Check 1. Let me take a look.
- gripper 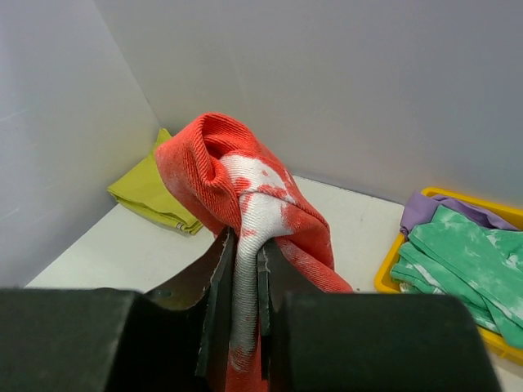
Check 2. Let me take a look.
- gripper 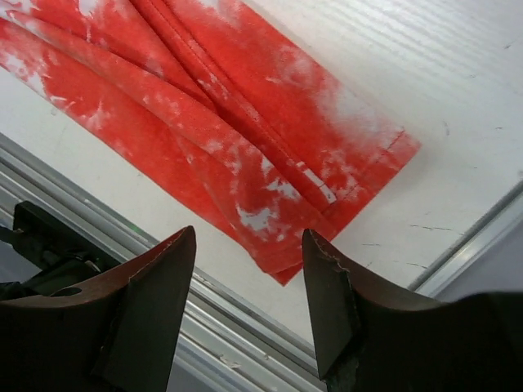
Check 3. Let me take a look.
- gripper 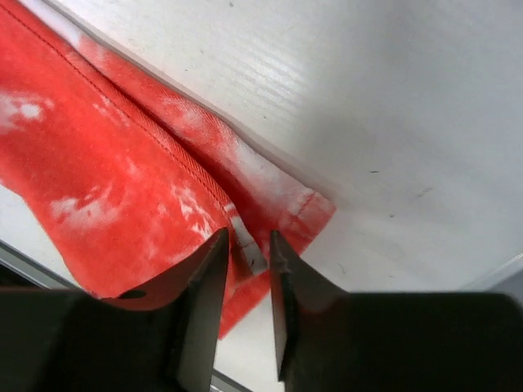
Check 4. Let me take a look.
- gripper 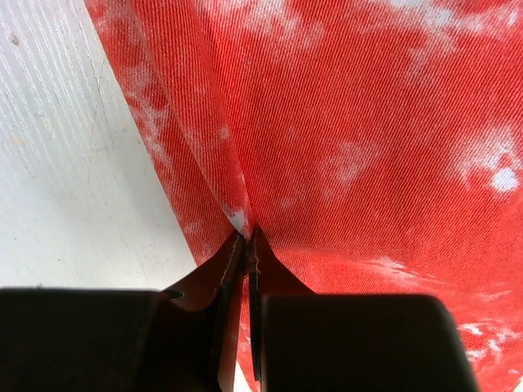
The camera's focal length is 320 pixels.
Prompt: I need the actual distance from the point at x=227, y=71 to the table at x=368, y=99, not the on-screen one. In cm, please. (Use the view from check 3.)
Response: 6.1 cm

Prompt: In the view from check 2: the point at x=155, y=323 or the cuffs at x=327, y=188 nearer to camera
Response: the point at x=155, y=323

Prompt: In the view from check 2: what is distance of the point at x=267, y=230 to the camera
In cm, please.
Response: 19.3 cm

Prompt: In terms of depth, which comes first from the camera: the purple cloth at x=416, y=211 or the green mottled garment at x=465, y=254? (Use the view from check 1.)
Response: the green mottled garment

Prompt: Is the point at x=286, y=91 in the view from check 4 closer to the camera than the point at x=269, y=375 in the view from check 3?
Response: yes

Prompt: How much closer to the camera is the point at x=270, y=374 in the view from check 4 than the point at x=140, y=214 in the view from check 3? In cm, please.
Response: 14.8 cm

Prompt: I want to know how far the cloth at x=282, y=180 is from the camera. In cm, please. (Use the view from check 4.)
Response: 13.4 cm

